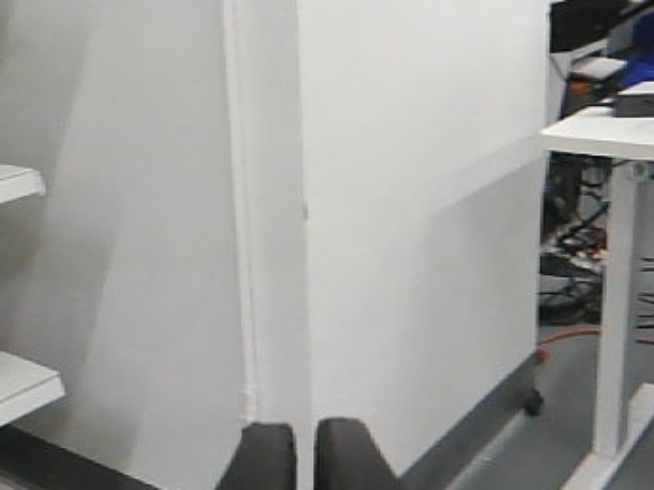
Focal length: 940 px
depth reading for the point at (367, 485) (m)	0.10
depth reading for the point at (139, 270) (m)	1.36
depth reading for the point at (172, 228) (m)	1.30
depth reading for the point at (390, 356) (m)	1.59
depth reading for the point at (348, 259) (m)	1.44
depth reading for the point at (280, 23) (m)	1.26
